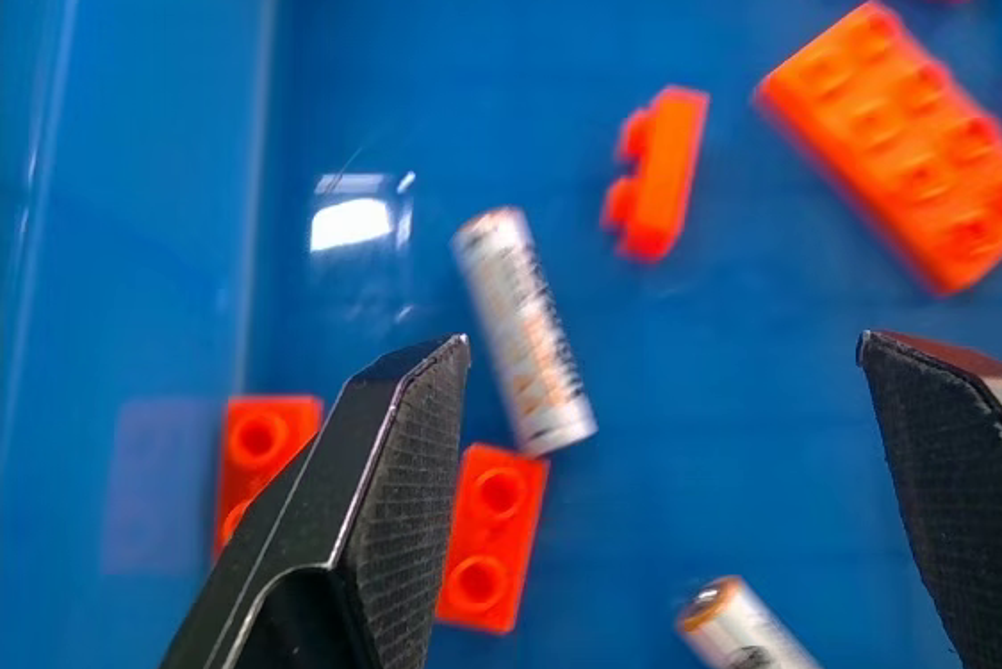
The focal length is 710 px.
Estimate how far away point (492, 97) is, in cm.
15.4
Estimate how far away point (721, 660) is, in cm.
11.8
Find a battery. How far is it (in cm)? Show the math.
Position in the image: (537, 371)
Opposite edges: (484, 215), (561, 446)
Apparent span = √((561 - 484)² + (446 - 215)²) = 243 px
Real span ≈ 4.5 cm
Depth = focal length · real span / apparent span = 710 · 4.5 / 243 = 13.1 cm
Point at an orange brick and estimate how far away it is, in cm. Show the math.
Position in the image: (933, 170)
Opposite edges: (853, 198), (963, 94)
Apparent span = √((963 - 853)² + (198 - 94)²) = 151 px
Real span ≈ 3.1 cm
Depth = focal length · real span / apparent span = 710 · 3.1 / 151 = 14.6 cm
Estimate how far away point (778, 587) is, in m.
0.129
